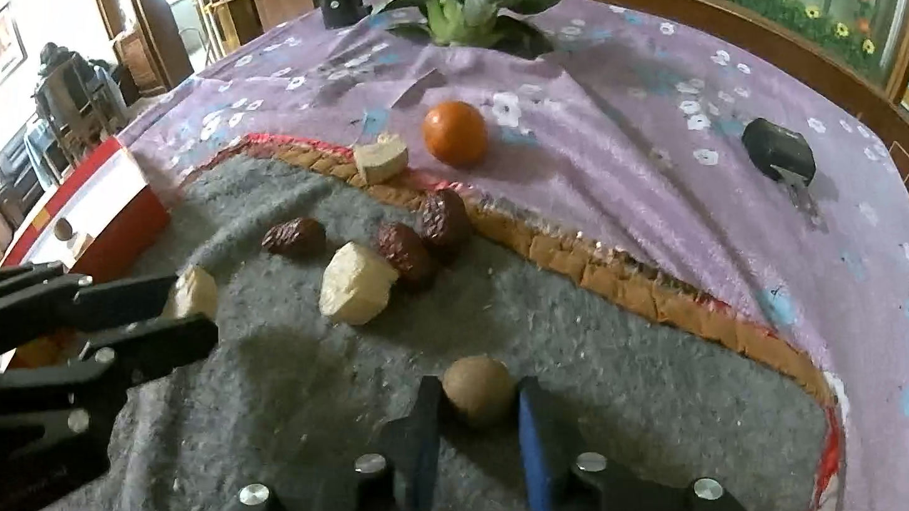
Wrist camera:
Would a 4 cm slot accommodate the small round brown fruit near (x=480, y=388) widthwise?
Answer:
Yes.
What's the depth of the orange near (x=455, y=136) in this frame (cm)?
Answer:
17.8 cm.
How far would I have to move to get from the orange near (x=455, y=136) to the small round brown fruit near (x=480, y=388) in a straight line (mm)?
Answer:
125 mm.
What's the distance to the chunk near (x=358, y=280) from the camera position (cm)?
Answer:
12.5 cm.
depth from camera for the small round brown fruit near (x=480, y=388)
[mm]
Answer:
109 mm.
